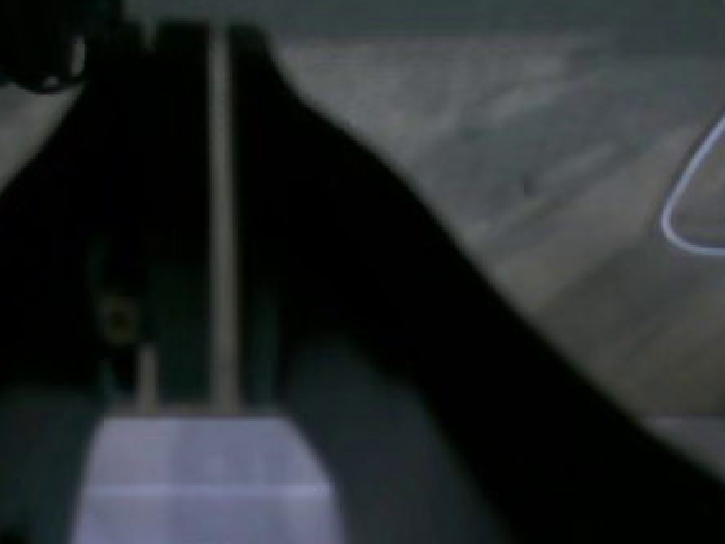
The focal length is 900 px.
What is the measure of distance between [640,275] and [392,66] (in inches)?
16.72

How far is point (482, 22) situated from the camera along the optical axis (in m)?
0.729

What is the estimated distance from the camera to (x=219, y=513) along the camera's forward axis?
3.213 ft

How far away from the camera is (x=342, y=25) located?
703mm

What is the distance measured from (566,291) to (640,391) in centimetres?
26.0

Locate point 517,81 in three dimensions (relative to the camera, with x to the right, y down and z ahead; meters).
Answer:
(0.128, -0.164, 0.787)

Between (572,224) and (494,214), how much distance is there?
8.5 centimetres

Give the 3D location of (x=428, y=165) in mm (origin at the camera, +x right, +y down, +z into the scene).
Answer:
(57, -100, 846)

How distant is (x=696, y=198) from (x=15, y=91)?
655mm

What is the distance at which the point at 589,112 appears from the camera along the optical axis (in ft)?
2.721

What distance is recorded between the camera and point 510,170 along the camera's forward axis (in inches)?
34.22

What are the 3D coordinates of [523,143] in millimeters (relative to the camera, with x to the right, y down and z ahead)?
(142, -118, 845)

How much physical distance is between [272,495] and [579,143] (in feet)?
1.590

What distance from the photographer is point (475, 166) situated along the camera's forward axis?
2.813 feet

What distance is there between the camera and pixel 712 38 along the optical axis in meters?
0.788

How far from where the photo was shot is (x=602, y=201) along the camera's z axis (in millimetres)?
925

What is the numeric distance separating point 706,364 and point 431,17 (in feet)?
2.197

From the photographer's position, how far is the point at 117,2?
0.620 m
